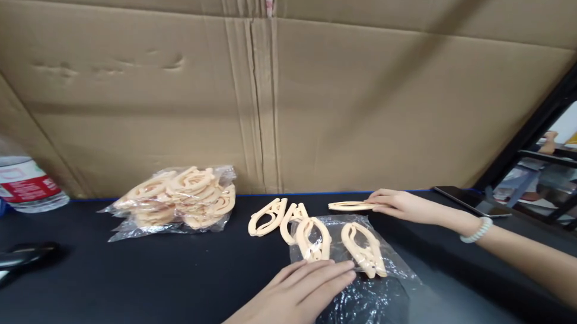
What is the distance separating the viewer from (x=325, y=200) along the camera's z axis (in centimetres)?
42.2

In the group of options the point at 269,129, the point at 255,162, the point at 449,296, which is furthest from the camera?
the point at 255,162

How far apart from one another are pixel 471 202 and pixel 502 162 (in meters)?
0.172

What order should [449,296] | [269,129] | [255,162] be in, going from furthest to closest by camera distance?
[255,162]
[269,129]
[449,296]

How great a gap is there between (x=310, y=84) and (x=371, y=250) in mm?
389

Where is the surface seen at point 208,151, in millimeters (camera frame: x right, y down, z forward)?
(-177, -27, 449)

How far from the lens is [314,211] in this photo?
0.393m

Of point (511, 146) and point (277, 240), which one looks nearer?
point (277, 240)

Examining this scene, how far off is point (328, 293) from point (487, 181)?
26.13 inches

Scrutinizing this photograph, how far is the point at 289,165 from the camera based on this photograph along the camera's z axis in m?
0.444

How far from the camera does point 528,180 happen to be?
1.444m

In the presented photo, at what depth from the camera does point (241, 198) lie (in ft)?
1.466

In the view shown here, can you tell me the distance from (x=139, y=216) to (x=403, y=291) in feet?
1.413

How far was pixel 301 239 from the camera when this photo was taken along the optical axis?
29.7 centimetres

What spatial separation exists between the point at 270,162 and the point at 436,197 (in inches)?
19.07

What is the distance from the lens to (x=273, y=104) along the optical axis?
0.381 meters

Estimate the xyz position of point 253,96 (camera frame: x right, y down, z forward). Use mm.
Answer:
(-64, -161, 385)

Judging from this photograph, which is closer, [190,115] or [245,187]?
[190,115]

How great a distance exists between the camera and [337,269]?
0.195 m

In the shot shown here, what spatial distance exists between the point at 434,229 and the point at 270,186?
377 mm

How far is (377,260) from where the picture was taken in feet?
0.810

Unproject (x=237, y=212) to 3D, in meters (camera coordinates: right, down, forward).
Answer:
(-0.103, 0.139, 0.384)

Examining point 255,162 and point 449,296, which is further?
point 255,162
